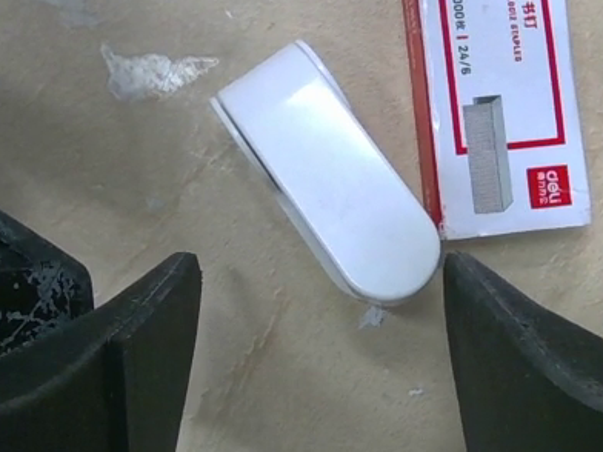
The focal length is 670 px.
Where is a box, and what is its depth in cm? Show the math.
Position in the image: (503, 157)
Opposite edges: (413, 103), (572, 86)
Span in pixels = sqrt((572 - 413)^2 + (103 - 86)^2) = 160 px
True span ≈ 3.9 cm
Depth = focal length * true span / span in pixels = 670 * 3.9 / 160 = 16.3 cm
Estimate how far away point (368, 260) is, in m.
0.137
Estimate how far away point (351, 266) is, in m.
0.137
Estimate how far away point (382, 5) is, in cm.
17.9
